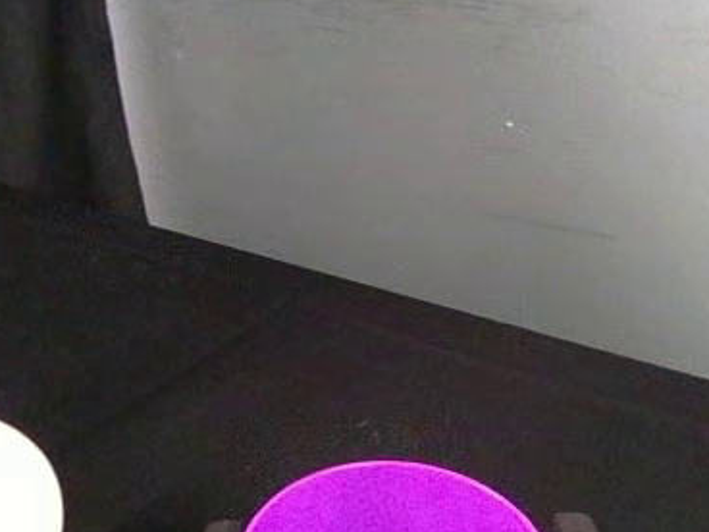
How long would a straight line from the point at (698, 342) to the point at (151, 494) be? (Unit: cm)
54.2 centimeters

Figure out whether the point at (675, 345) or the point at (216, 394) is nearer the camera.
the point at (216, 394)

Camera-to-point at (151, 494) range? (Unit: cm)
30.4 centimeters

Is the point at (149, 278) further away from the camera than the point at (690, 182)? Reply YES or NO.
NO

Camera-to-point at (698, 342) range? (Unit: cm)
68.0 centimeters

